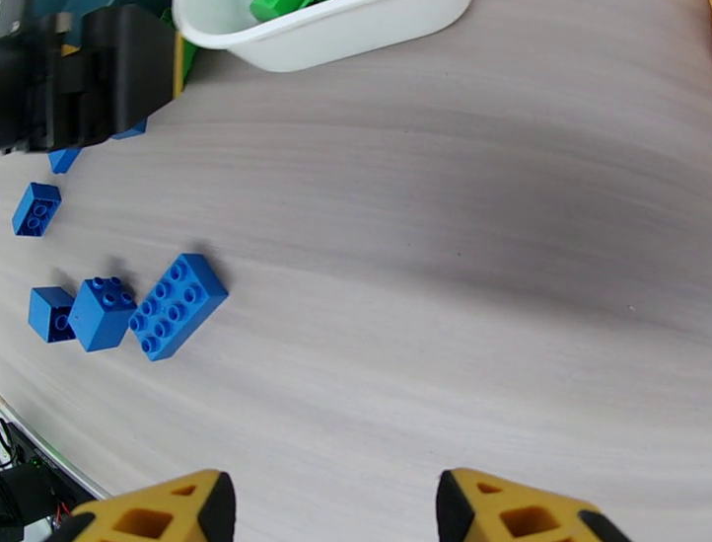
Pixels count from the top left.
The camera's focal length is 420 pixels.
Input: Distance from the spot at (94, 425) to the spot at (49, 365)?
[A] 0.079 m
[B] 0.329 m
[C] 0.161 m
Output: A
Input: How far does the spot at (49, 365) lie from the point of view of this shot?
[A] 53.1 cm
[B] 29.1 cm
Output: B
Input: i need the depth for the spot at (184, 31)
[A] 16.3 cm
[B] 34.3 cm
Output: A
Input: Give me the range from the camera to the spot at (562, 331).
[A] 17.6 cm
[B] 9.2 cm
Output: A
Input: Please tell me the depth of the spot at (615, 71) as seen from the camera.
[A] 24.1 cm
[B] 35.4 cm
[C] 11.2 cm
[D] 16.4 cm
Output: D
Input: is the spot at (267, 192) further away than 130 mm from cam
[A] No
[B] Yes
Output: B
